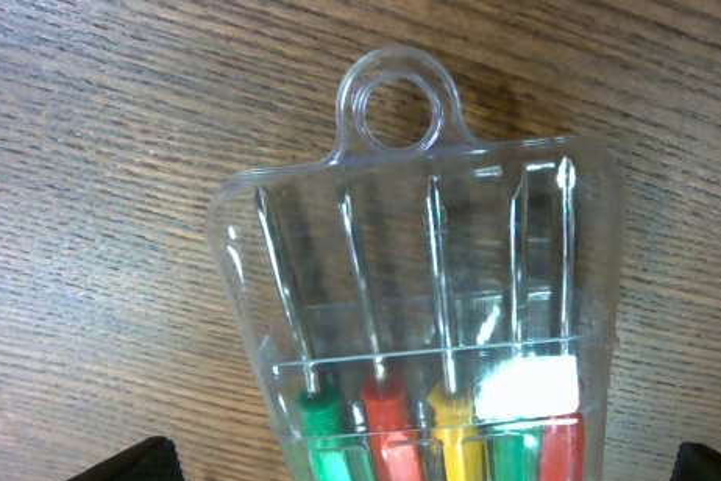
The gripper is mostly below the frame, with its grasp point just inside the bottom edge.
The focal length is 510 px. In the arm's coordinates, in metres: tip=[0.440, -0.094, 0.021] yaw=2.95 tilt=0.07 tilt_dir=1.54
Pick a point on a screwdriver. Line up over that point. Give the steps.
Screwdriver: pixel (386, 392)
Going straight down, the gripper lands at: (426, 379)
Error right in the image ≈ -0.009 m
Error up in the image ≈ -0.004 m
Image right, in the arm's axes = (cos(yaw), sin(yaw)) = (cos(2.95), sin(2.95)) = (-0.982, 0.190)
Image up, in the arm's axes = (-sin(yaw), cos(yaw)) = (-0.190, -0.982)
Move = error right · image right + error up · image up = -0.009 · (-0.982, 0.190) + (-0.004) · (-0.190, -0.982) = (0.010, 0.002) m
Goal = tip + move = (0.440, -0.094) + (0.010, 0.002) = (0.450, -0.092) m
Distance to move = √(0.010² + 0.002²) = 0.010 m
Lined up already (within 0.02 m)? 0.010 < 0.02, so yes
